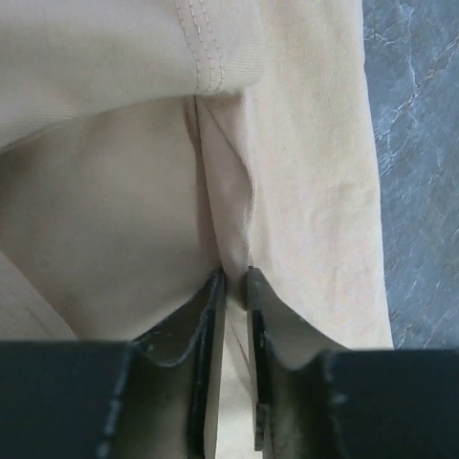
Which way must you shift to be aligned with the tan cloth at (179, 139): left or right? left
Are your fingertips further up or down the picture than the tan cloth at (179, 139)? down
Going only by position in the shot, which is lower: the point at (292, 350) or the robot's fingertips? the point at (292, 350)
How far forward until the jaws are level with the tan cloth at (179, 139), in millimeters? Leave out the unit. 19
